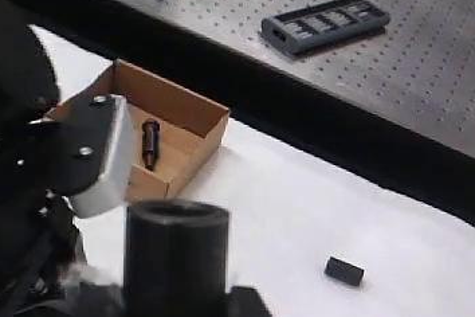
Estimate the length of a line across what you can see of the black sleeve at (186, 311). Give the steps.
True size: about 1.7 cm
Opposite edges: (125, 308), (225, 314)
Size in the image = sqrt((225 - 125)^2 + (314 - 308)^2) = 100 px
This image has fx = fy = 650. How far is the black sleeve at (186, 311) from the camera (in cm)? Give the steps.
Depth = focal length * true size / size in the image = 650 * 1.7 / 100 = 11.1 cm
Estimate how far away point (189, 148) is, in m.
0.74
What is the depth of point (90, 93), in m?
0.73
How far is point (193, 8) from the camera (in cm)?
86.2
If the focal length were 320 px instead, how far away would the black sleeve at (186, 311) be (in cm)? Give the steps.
Depth = focal length * true size / size in the image = 320 * 1.7 / 100 = 5.4 cm
